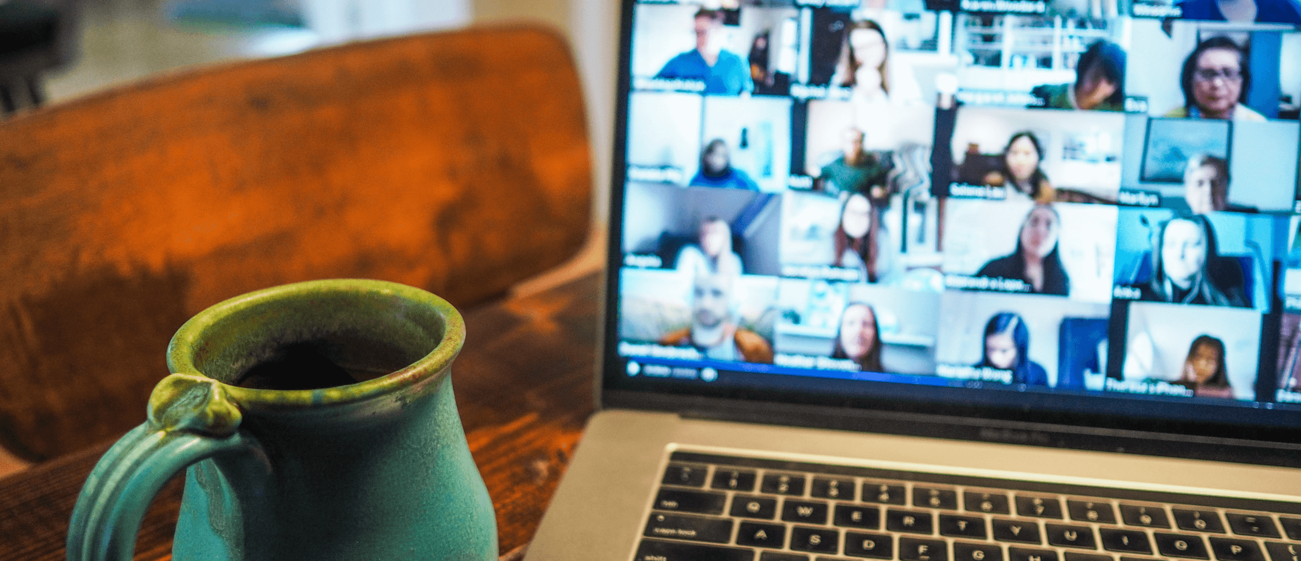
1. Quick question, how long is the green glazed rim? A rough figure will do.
8 centimeters.
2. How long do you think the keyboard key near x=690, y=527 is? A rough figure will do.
3 centimeters.
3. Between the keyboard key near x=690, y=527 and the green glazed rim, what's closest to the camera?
The green glazed rim.
